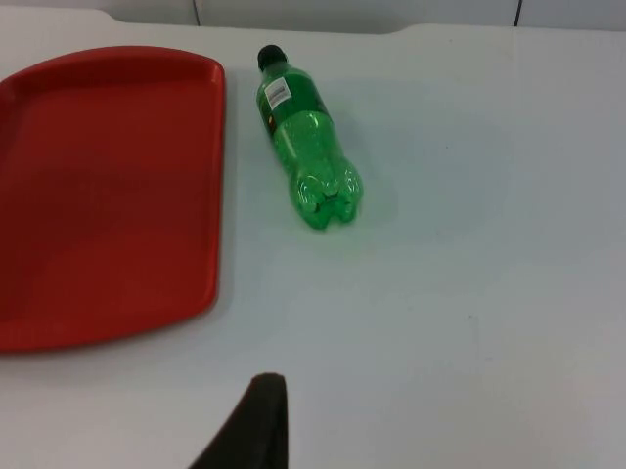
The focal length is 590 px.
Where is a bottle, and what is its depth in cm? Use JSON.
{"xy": [325, 181], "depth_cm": 48.8}
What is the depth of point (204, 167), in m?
0.576
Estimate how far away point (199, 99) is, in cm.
65.0
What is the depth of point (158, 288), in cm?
48.5
